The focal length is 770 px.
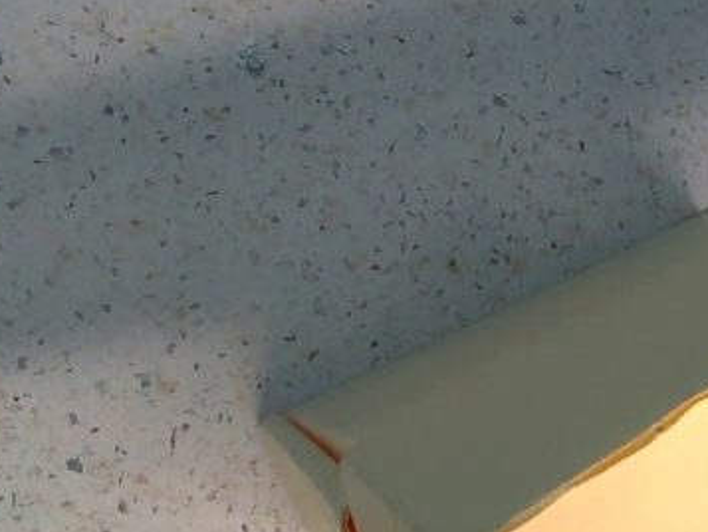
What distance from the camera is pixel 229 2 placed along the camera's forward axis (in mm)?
221

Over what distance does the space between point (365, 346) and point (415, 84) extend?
77 millimetres

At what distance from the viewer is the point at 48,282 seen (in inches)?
7.95

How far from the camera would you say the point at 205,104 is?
21.6 cm

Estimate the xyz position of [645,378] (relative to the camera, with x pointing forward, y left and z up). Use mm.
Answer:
(101, -39, -15)

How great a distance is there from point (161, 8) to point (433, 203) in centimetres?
8.9

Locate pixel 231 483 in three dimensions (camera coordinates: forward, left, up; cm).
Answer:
(20.4, 3.3, -5.8)

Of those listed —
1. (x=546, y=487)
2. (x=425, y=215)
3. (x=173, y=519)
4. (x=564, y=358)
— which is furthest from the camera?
(x=425, y=215)

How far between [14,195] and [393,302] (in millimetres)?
102

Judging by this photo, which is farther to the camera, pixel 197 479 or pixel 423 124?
pixel 423 124

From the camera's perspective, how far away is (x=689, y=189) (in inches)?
9.58

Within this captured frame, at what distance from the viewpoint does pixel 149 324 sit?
8.09 inches

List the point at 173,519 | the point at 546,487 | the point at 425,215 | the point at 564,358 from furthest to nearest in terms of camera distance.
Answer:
the point at 425,215, the point at 173,519, the point at 564,358, the point at 546,487

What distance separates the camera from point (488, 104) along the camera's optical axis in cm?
23.3

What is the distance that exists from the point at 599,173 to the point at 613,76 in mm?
32

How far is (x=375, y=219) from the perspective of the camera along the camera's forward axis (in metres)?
0.221

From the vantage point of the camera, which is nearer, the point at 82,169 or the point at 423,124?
the point at 82,169

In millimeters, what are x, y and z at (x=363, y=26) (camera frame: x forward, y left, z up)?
(228, -3, 67)

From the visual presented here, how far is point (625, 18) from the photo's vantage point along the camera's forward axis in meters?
0.246

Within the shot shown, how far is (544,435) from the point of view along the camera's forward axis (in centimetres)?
9.6

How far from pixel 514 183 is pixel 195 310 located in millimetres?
100

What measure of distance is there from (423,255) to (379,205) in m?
0.019

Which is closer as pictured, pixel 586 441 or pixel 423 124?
pixel 586 441
